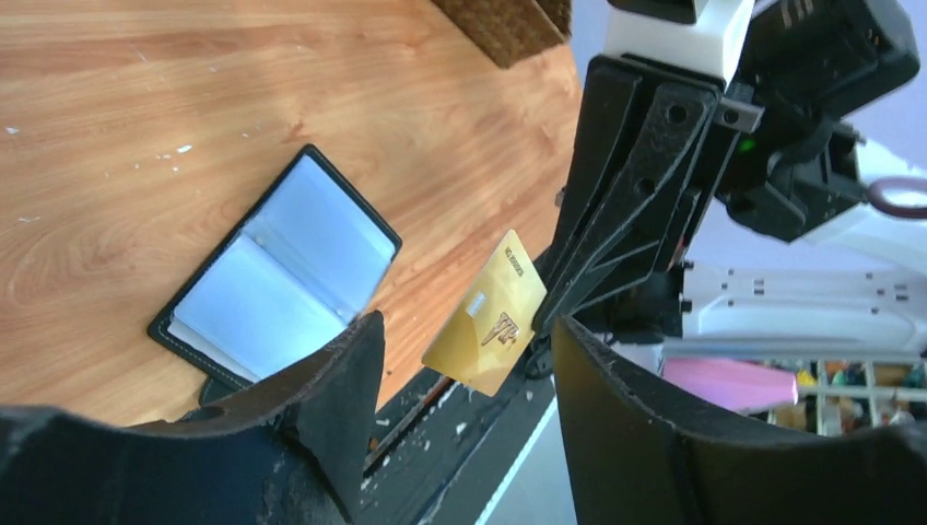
Operator: Could you tell me how far to the left or right the woven tray seen at x=516, y=27 is from the fingers? [centimeters] No need to be exact.
Robot: 4 cm to the right
Operator: Quick one: fingertip distance to the yellow-orange credit card seen at x=478, y=347? [centimeters] No need to be exact.
Robot: 3 cm
Operator: How far ahead of your fingertips is the woven tray seen at x=516, y=27, counting only the way the gripper faces? [centimeters] No need to be exact.
Robot: 39 cm
